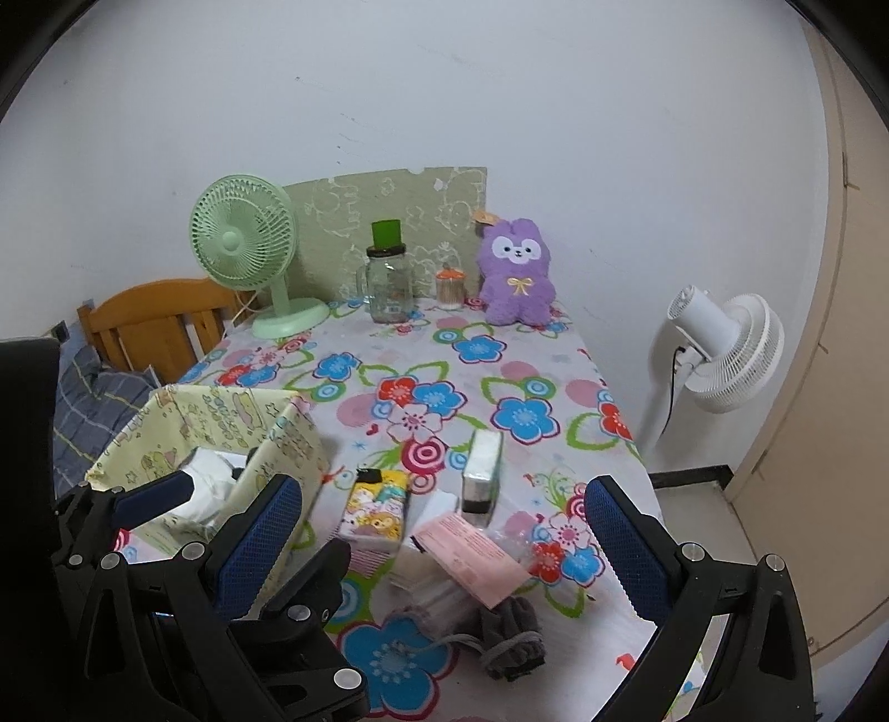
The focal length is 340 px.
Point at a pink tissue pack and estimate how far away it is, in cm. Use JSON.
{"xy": [470, 555], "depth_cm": 22.2}
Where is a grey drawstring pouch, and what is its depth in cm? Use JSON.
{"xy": [514, 630], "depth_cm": 16.8}
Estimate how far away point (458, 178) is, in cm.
60.1
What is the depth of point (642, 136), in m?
0.495
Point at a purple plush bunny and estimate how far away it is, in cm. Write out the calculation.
Position in the image: (516, 271)
Edge pixels: (480, 275), (549, 273)
Size in the image = sqrt((549 - 480)^2 + (275 - 273)^2) = 69 px
True size ≈ 12.8 cm
Distance = focal length * true size / size in the image = 340 * 12.8 / 69 = 63.1 cm
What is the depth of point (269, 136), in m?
0.543
